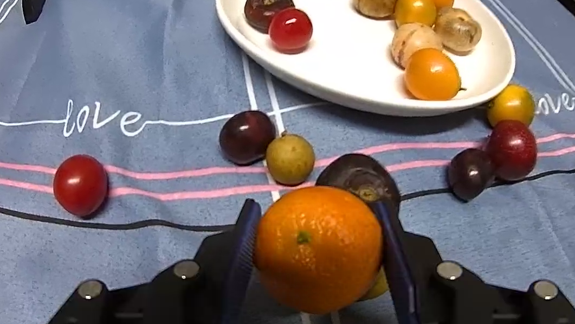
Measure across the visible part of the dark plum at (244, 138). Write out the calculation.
Real span ~ 3.1 cm
Edges: (232, 162), (259, 111)
Span in the image = sqrt((259 - 232)**2 + (162 - 111)**2) = 58 px
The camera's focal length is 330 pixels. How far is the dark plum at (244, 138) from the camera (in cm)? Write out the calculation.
Depth = focal length * real span / span in the image = 330 * 3.1 / 58 = 17.6 cm
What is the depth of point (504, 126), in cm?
18.7
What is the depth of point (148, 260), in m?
0.14
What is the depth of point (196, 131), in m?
0.19
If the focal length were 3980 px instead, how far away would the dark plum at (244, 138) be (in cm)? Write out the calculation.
Depth = focal length * real span / span in the image = 3980 * 3.1 / 58 = 212.7 cm
